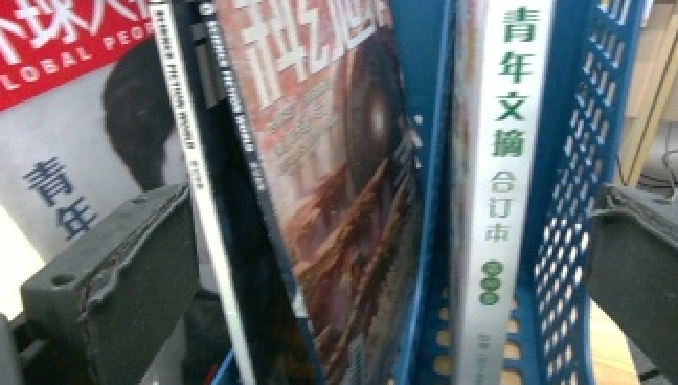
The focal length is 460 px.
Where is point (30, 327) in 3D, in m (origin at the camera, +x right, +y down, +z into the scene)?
(-0.041, 0.018, 0.062)

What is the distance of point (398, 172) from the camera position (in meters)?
0.317

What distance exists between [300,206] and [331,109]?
5.5 centimetres

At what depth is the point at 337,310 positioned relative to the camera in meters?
0.229

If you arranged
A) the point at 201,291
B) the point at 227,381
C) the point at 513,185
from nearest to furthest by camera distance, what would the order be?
1. the point at 513,185
2. the point at 227,381
3. the point at 201,291

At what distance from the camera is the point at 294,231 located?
0.189m

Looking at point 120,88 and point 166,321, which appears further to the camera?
point 120,88

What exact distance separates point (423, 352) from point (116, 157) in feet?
0.778

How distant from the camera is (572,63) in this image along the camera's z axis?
289 millimetres

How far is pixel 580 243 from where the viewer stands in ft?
0.799

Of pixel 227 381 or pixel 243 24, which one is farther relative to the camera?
pixel 227 381

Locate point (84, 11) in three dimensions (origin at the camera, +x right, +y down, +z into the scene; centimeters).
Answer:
(-11.9, -8.5, 21.2)

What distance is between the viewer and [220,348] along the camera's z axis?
278mm

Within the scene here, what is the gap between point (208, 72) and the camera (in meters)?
0.157

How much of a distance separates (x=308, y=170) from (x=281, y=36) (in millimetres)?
57

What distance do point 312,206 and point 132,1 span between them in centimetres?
14.6

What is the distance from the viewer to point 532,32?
0.117m

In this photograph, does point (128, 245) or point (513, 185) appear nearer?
point (128, 245)

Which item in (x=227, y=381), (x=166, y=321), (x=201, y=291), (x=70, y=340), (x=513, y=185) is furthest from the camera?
(x=201, y=291)

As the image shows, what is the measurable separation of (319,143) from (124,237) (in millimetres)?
141

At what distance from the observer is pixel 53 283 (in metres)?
0.062

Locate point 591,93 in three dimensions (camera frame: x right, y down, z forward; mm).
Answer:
(146, -57, 255)

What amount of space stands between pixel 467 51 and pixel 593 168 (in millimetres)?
118
